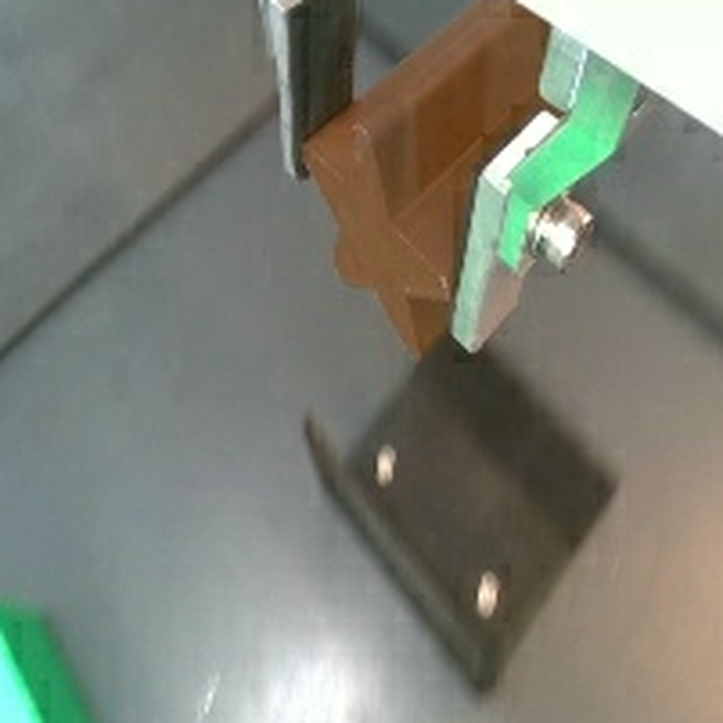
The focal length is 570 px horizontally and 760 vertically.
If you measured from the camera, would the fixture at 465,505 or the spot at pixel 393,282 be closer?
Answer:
The spot at pixel 393,282 is nearer.
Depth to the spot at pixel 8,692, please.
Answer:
The camera is 26 cm from the spot at pixel 8,692.
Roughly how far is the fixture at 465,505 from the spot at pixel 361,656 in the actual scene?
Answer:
About 8 cm.
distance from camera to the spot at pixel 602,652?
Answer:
The camera is 29 cm from the spot at pixel 602,652.
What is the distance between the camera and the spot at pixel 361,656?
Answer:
About 30 cm.
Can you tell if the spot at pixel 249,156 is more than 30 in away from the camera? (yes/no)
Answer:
No
